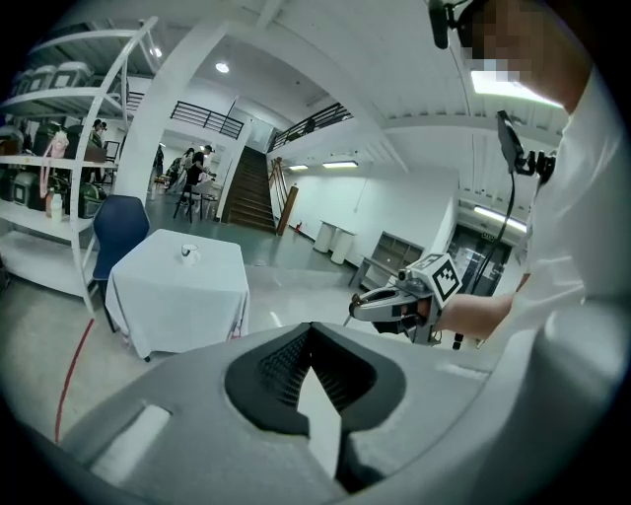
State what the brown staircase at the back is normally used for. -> Walking between floors
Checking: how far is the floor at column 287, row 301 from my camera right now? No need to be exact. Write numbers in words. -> one hundred eighty-one centimetres
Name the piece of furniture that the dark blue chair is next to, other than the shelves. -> The cloth-covered table
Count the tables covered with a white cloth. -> There is one table covered with a white cloth.
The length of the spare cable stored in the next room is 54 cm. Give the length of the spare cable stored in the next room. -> 54 cm
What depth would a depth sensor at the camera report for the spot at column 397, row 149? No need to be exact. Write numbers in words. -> two hundred thirteen centimetres
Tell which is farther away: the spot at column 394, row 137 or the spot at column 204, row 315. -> the spot at column 394, row 137
